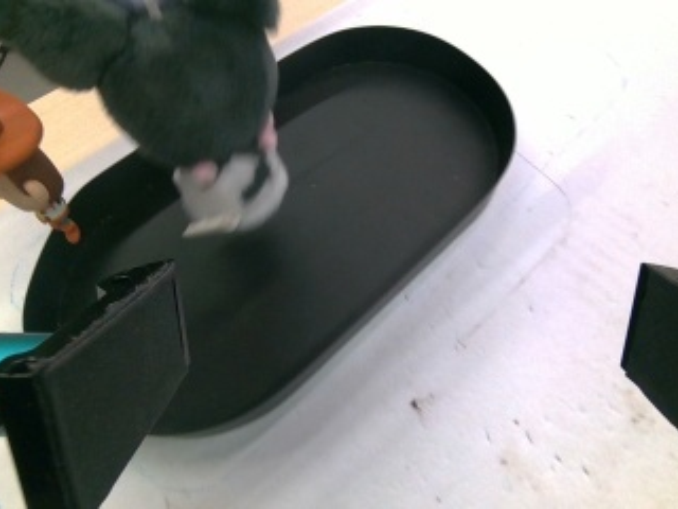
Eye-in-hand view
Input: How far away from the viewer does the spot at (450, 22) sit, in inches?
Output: Estimated at 13.8in.
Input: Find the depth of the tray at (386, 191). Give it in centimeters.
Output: Close to 28.3cm.
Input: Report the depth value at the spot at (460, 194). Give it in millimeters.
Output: Roughly 283mm from the viewpoint.
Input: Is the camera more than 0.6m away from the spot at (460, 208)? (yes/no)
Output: No.
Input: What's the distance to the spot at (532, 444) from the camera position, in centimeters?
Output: That's 22.5cm.
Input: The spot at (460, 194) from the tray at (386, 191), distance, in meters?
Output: My estimate is 0.046m.
